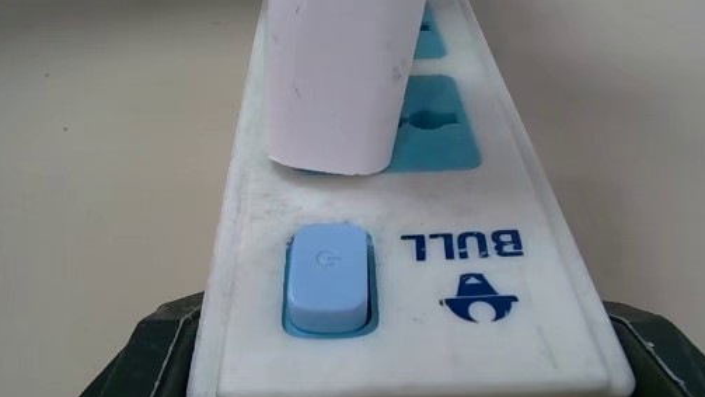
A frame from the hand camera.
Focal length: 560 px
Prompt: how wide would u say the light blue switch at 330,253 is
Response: 11 mm

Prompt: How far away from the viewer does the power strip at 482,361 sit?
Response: 68 mm

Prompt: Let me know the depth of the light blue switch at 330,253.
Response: 76 mm

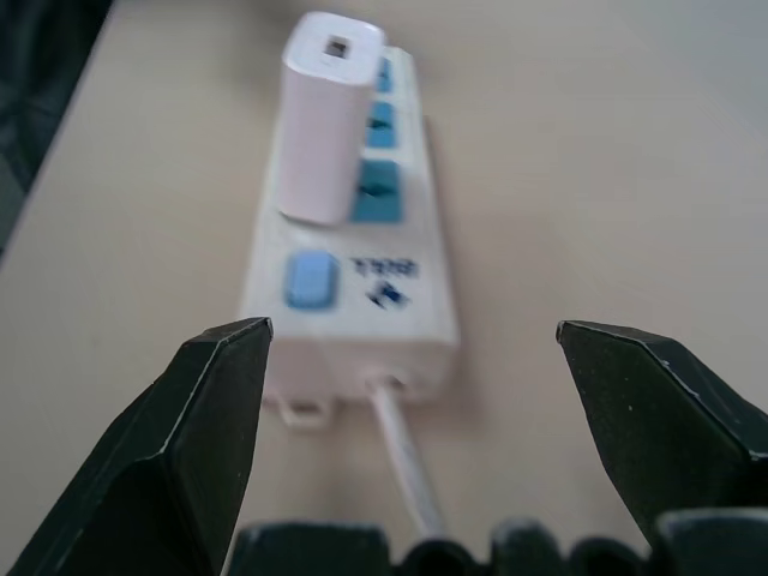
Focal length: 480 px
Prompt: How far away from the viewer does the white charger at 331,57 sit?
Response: 124 mm

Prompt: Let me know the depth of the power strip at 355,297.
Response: 134 mm

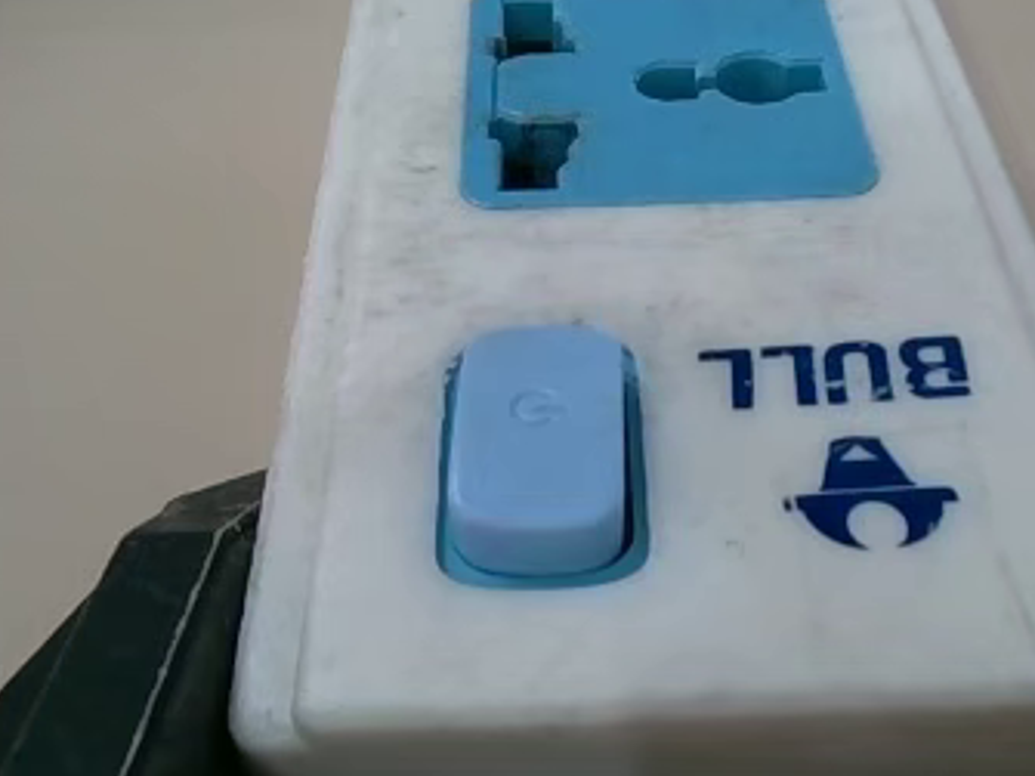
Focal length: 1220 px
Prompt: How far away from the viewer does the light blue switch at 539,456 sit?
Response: 71 mm

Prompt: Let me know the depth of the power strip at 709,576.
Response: 68 mm

